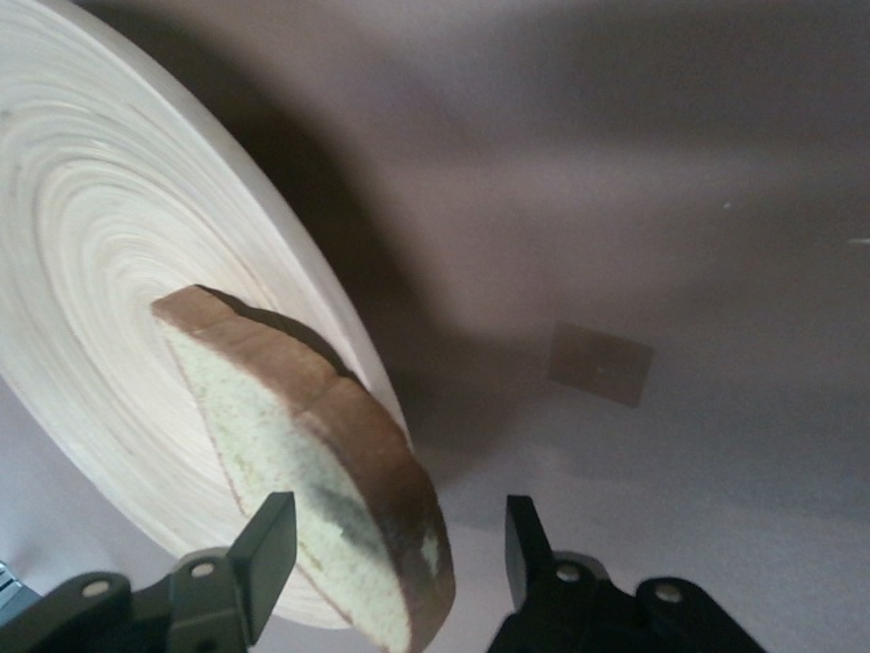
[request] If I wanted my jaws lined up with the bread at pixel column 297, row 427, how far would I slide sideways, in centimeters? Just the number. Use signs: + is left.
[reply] 3.0
